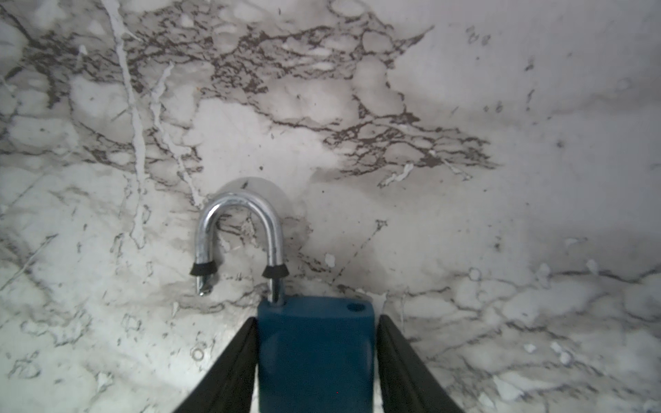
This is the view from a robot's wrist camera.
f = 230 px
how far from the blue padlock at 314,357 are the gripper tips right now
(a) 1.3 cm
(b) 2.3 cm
(a)
